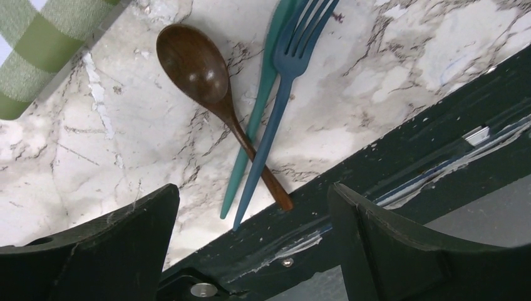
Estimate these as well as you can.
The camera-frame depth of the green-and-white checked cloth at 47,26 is 125 mm.
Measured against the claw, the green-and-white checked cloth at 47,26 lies left.
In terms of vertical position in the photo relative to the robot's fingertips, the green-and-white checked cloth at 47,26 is further up.
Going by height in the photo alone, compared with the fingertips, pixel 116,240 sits lower.
